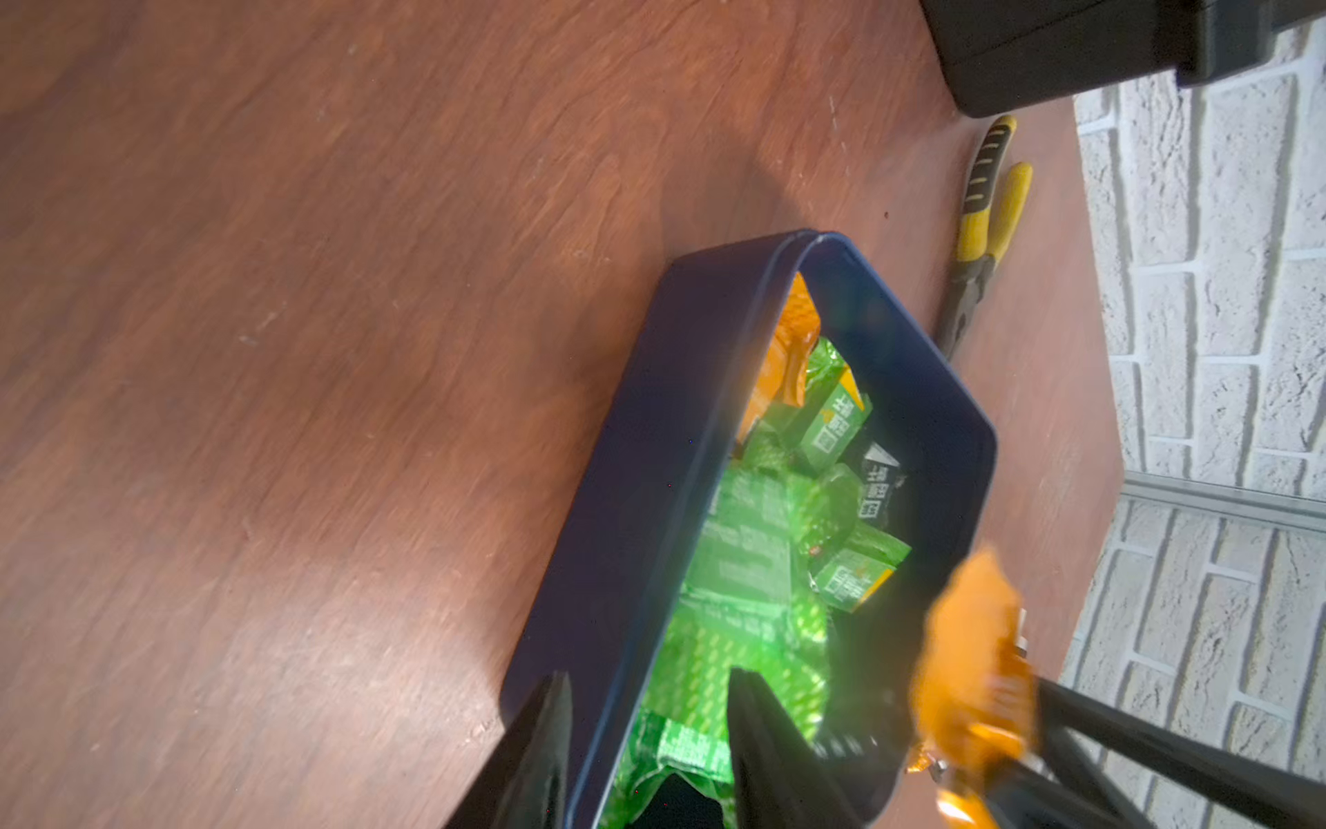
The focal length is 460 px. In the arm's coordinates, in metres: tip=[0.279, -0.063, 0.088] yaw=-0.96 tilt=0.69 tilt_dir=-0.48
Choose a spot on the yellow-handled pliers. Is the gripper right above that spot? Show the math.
Yellow-handled pliers: pixel (983, 234)
Going straight down, the gripper lands at: (522, 552)
Offset right in the picture ≈ 0.292 m
Offset up in the picture ≈ 0.125 m
Picture right, in the arm's axes = (cos(yaw), sin(yaw)) = (cos(-0.96), sin(-0.96)) = (0.574, -0.819)
Picture up, in the arm's axes = (-sin(yaw), cos(yaw)) = (0.819, 0.574)
Move = offset right * picture right + offset up * picture up = 0.292 * (0.574, -0.819) + 0.125 * (0.819, 0.574) = (0.270, -0.167) m
Target = tip + move = (0.279, -0.063) + (0.270, -0.167) = (0.549, -0.230) m
Distance to move = sqrt(0.270^2 + (-0.167)^2) = 0.317 m
Lined up (within 0.02 m)? 0.317 >= 0.02, so no
